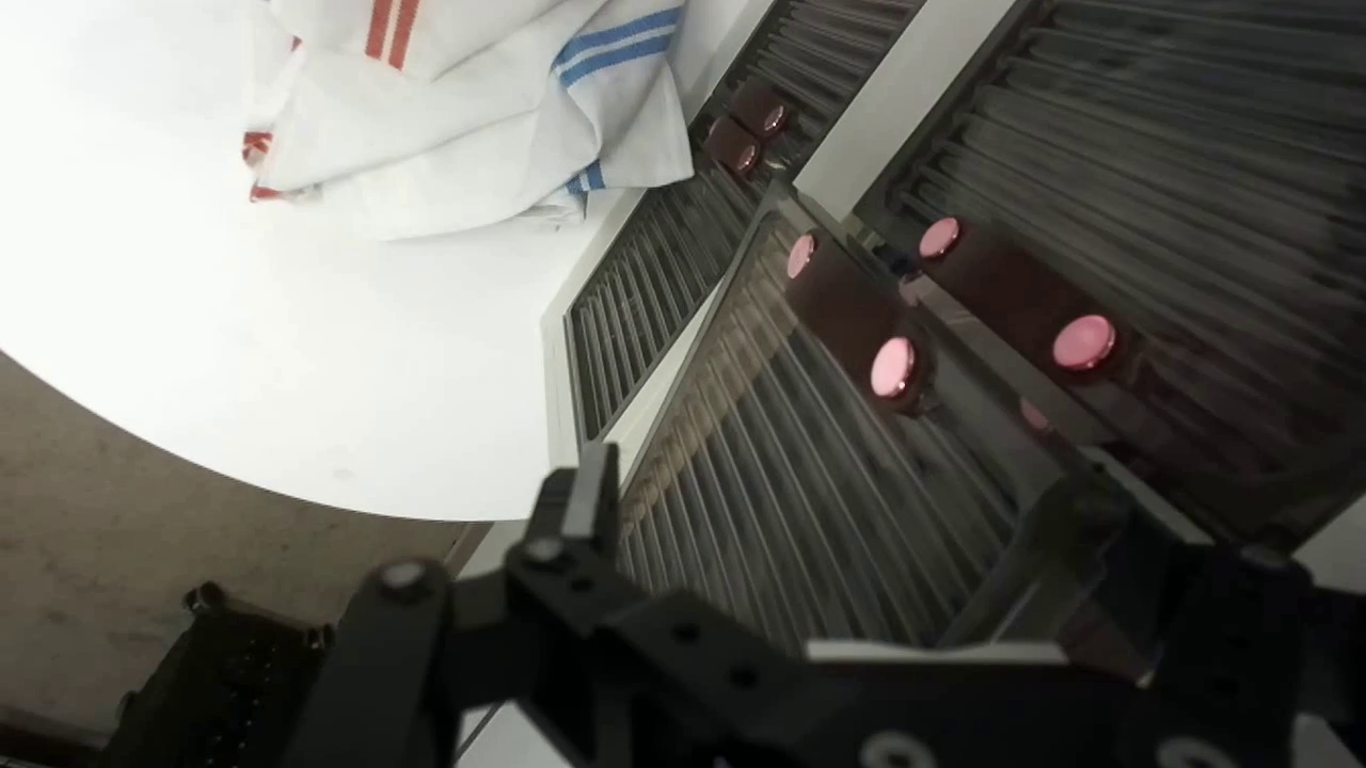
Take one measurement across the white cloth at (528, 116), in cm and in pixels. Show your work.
True size ≈ 28.3 cm
Opposite edges: (250, 131), (680, 109)
Apparent size = √((680 − 250)² + (131 − 109)²) = 431 px
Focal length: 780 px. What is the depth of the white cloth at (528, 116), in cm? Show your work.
Depth = focal length × true size / apparent size = 780 × 28.3 / 431 = 51.2 cm
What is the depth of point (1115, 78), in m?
0.23
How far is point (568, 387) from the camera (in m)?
0.52
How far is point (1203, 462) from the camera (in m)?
0.16
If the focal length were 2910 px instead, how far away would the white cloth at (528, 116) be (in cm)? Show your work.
Depth = focal length × true size / apparent size = 2910 × 28.3 / 431 = 191.1 cm
